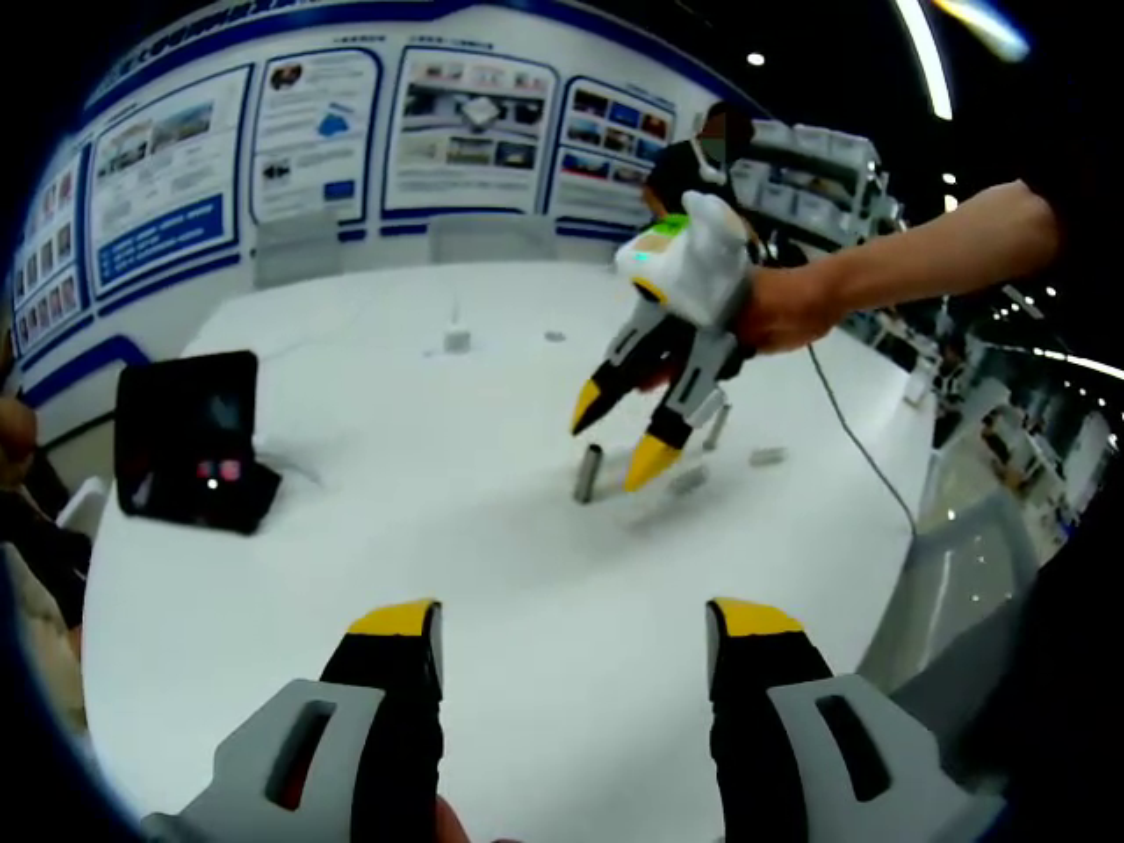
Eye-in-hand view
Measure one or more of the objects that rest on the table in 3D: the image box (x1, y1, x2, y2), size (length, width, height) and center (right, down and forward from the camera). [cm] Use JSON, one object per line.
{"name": "gray metal cylinder", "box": [574, 444, 602, 504], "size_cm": [1.6, 0.8, 5.4], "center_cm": [2.0, 4.8, 30.1]}

